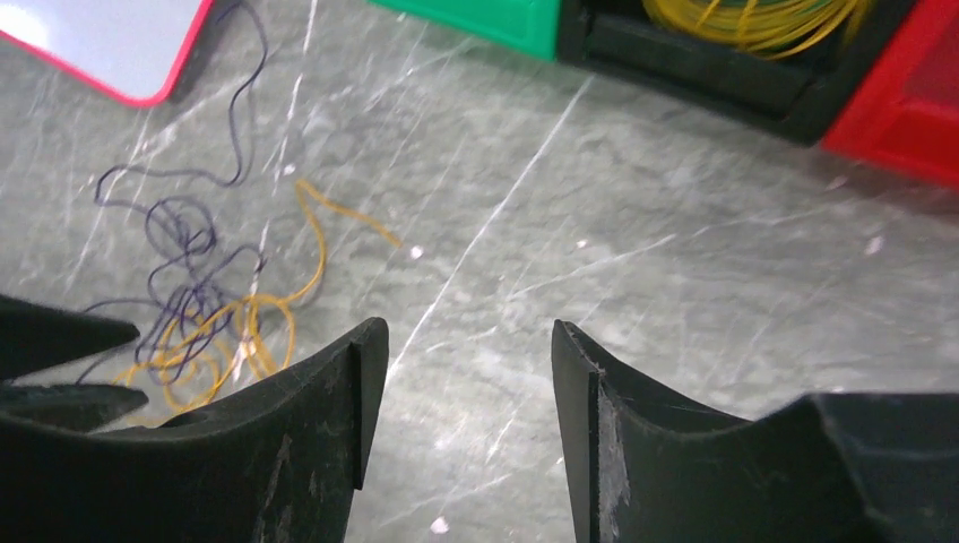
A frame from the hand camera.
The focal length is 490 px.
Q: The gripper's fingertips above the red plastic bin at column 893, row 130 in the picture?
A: No.
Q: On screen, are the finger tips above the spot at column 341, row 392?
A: Yes.
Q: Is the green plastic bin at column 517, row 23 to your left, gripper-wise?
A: no
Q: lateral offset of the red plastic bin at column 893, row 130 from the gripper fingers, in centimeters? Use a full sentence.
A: I need to move sideways to line up with the red plastic bin at column 893, row 130, and the move is 15.4 centimeters to the right.
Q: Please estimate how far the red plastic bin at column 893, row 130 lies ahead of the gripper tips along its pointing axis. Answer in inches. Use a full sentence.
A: To be level with the red plastic bin at column 893, row 130, the gripper must still advance 2.8 inches.
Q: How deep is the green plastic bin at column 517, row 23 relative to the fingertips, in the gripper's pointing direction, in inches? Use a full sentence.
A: The green plastic bin at column 517, row 23 lies ahead of the gripper tips, along the gripper axis, by 6.3 inches.
